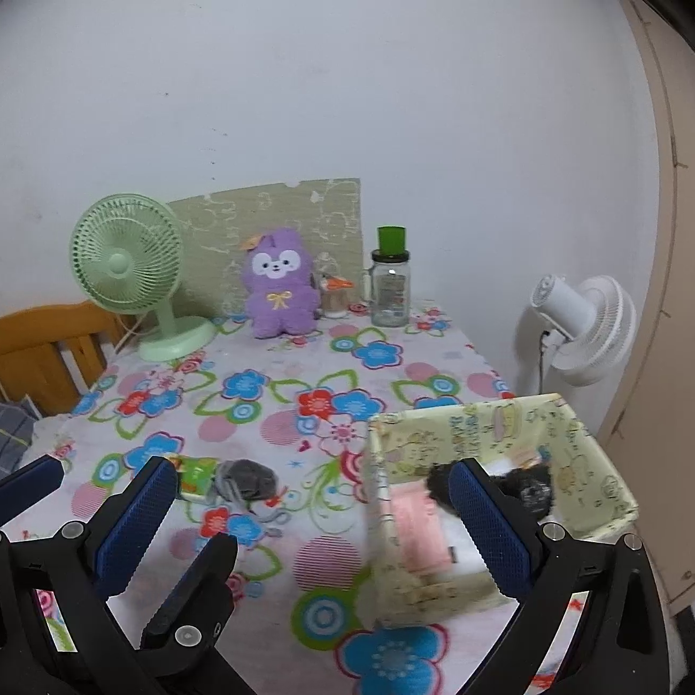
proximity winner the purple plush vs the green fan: The green fan.
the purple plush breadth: 126 millimeters.
